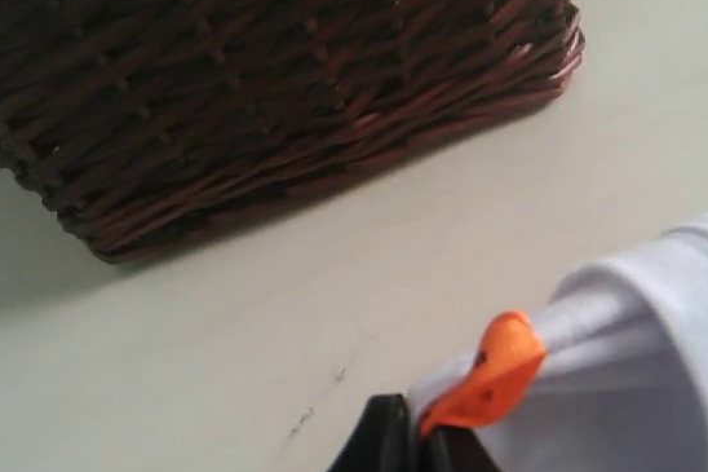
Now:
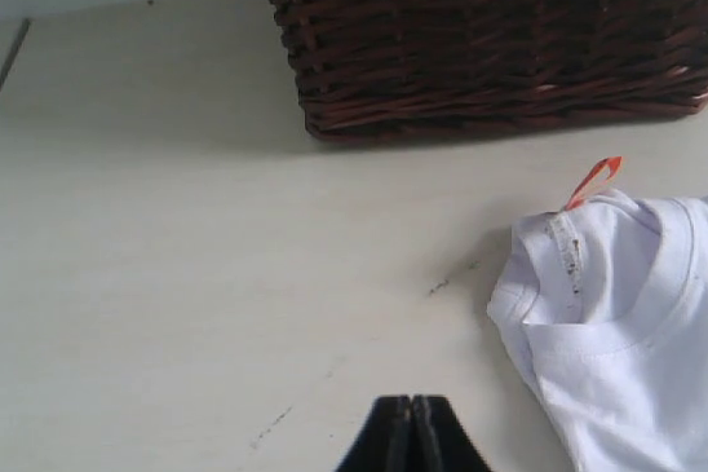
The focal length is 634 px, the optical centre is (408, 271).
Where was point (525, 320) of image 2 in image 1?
hidden
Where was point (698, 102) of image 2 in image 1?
[558, 81]
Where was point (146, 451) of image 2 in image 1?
out of view
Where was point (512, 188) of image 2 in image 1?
[368, 253]
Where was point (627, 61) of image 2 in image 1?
[454, 58]
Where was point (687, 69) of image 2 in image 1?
[531, 46]
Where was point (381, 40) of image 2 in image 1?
[123, 123]
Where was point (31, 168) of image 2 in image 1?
out of view
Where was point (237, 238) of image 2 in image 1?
[30, 430]
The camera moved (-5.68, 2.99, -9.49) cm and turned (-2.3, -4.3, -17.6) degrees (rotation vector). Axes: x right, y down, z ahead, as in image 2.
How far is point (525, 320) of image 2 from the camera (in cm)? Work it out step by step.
Same point in image 1: hidden, so can't triangulate
Estimated depth: about 32.7 cm
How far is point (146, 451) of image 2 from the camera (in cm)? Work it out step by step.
Same point in image 1: out of view, so can't triangulate
Estimated depth: about 33.8 cm
